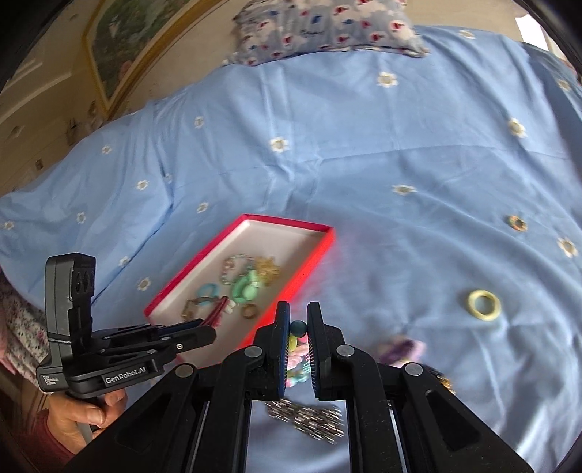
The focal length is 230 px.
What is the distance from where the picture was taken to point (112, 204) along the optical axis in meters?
0.666

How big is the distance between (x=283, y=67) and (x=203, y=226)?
0.502 meters

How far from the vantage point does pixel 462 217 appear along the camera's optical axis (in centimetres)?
26.0

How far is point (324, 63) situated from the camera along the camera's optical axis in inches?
17.67

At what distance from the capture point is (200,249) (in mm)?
498

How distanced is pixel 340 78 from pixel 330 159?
22.0cm

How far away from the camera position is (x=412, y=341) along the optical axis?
0.180 m

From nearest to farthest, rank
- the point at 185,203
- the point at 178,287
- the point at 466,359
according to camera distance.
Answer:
the point at 466,359 < the point at 178,287 < the point at 185,203

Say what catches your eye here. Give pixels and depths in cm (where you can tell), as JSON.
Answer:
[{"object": "small ring", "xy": [517, 222]}, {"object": "yellow ring", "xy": [484, 305]}, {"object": "pastel bead bracelet", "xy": [296, 351]}, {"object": "clip", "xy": [218, 310], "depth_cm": 20.5}, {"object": "silver link band", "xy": [305, 419]}]

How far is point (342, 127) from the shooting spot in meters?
0.483

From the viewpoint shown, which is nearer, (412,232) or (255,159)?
(412,232)

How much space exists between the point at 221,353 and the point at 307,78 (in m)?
0.618

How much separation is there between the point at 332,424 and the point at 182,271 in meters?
0.340

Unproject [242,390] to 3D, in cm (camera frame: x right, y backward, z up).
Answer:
(-1.4, -5.2, -4.4)

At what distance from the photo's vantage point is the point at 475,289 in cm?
18.3

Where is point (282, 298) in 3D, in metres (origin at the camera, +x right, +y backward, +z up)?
(-0.011, -0.265, -0.075)

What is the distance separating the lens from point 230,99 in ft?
1.815

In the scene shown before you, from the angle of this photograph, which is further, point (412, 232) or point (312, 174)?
point (312, 174)
